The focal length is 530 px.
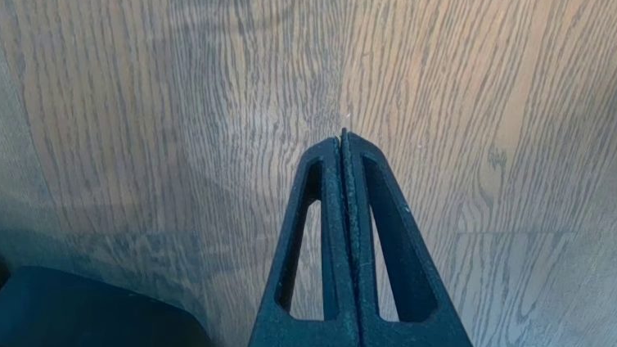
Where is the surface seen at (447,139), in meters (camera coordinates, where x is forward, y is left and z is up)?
(0.456, -0.118, 0.030)

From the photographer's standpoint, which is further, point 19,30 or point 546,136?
point 546,136

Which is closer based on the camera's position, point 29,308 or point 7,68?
point 7,68

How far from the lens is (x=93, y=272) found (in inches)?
20.71

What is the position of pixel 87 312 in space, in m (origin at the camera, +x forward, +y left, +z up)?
(0.481, 0.207, -0.129)

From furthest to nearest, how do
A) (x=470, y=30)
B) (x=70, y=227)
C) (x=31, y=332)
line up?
1. (x=70, y=227)
2. (x=31, y=332)
3. (x=470, y=30)

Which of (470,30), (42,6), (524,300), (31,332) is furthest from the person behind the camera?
(524,300)

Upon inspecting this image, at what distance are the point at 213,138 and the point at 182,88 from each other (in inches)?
2.01

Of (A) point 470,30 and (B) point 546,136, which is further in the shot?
(B) point 546,136

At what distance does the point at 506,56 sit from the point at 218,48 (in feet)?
0.73

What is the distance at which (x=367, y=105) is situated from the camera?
1.418 feet

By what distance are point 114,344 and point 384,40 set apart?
13.80 inches

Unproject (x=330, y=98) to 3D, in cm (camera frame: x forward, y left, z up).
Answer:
(42.6, -1.6, 6.1)

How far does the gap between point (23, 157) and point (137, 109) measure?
0.12 metres

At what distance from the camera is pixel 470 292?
58.0 centimetres

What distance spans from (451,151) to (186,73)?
236 millimetres

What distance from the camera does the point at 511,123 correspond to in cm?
45.1

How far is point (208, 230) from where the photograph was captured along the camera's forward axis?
0.50 m

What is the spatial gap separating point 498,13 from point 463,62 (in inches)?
1.72

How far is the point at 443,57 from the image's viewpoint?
1.346 ft

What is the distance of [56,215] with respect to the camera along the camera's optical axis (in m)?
0.48

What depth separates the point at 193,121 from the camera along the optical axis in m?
0.43

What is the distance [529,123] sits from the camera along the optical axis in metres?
0.45
